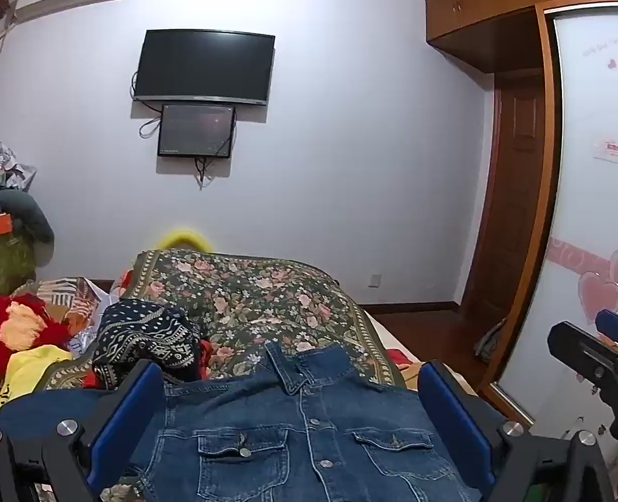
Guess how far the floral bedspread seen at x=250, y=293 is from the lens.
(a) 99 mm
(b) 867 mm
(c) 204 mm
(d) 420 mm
(b) 867 mm
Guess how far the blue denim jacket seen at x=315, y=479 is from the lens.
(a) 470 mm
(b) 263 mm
(b) 263 mm
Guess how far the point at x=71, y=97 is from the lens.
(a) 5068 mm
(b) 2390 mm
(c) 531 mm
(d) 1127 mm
(d) 1127 mm
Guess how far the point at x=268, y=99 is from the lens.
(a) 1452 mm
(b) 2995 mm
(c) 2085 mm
(a) 1452 mm
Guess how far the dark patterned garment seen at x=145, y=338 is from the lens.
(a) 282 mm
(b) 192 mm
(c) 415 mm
(c) 415 mm
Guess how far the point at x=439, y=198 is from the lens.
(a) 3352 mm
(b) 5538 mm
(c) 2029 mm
(c) 2029 mm
